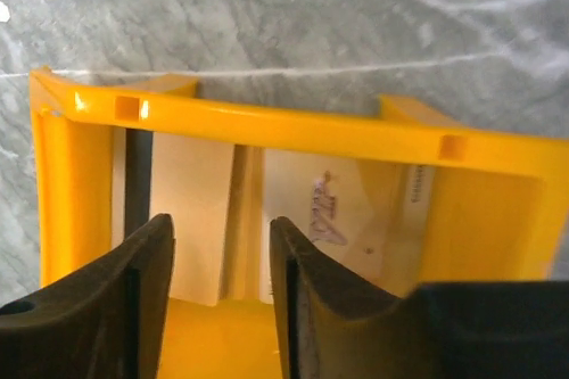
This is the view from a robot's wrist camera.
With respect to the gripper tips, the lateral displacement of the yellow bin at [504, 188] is eighty-four millimetres to the right.
